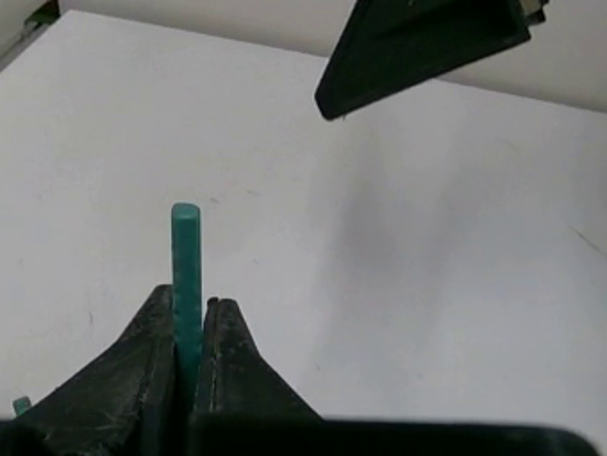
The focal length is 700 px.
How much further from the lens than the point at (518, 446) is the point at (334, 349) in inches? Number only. 19.4
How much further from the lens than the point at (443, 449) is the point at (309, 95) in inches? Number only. 29.3
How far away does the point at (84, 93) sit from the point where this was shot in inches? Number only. 29.2
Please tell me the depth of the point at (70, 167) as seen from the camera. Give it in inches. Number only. 25.5
